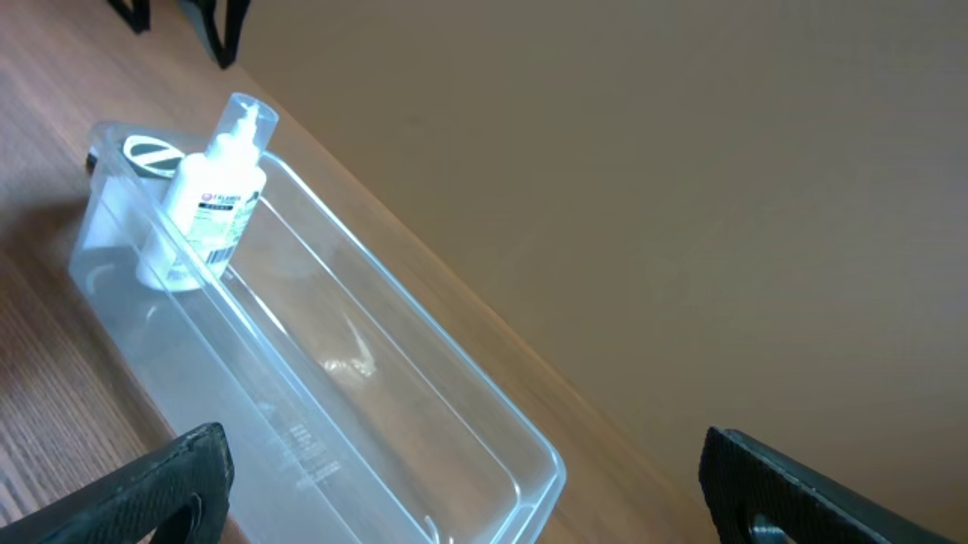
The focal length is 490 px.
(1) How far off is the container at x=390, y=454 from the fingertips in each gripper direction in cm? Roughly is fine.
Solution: left by 6 / down by 19 / forward by 19
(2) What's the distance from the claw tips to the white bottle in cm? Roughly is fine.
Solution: 28
